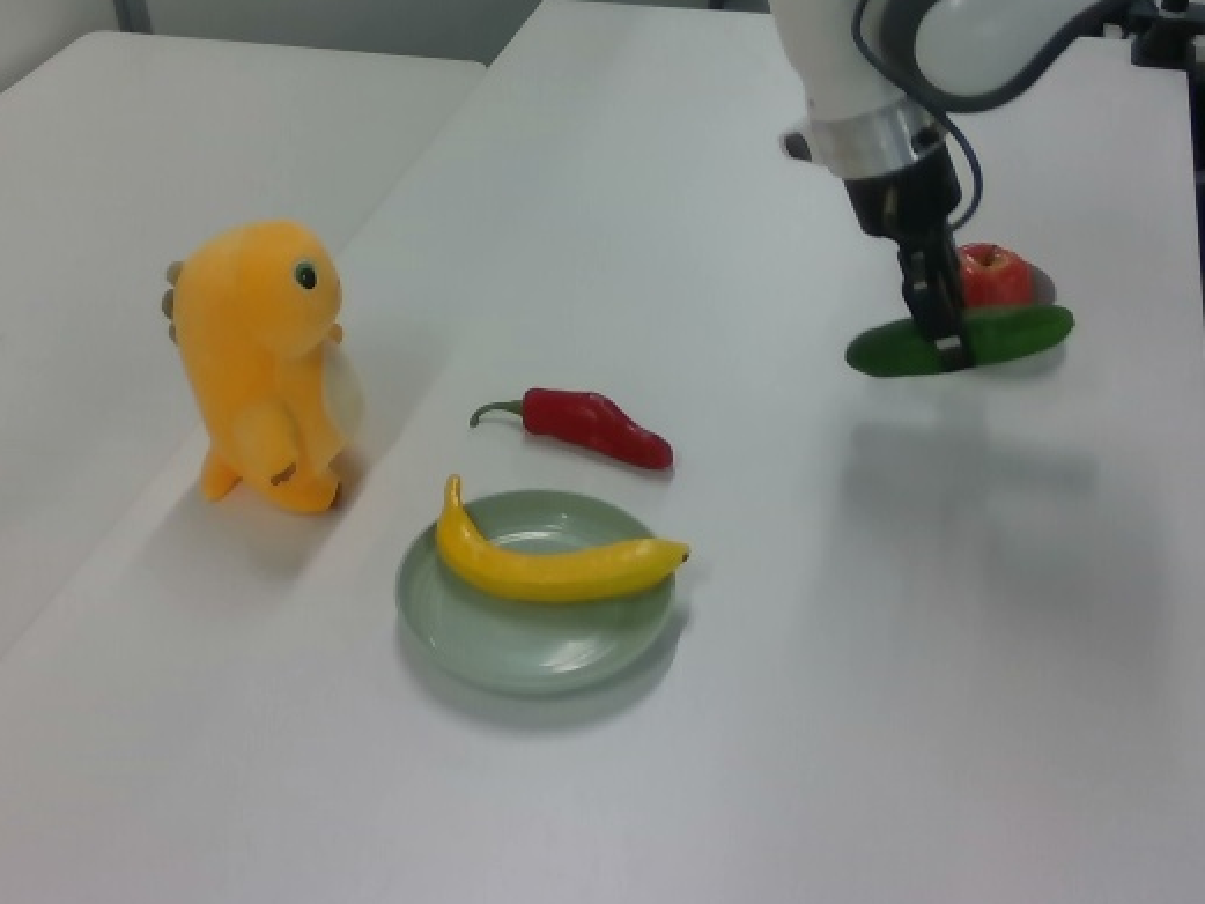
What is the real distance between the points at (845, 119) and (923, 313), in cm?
15.4
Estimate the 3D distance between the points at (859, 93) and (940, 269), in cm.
15.4
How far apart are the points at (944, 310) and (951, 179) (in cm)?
9.4
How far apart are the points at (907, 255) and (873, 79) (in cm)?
13.8
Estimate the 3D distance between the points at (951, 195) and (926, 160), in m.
0.031
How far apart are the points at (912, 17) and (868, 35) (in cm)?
9.4
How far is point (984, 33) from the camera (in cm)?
82.9
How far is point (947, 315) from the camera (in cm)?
101.6
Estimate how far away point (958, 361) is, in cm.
106.3
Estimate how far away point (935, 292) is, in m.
1.001
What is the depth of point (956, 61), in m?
0.841
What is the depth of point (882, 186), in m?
1.002
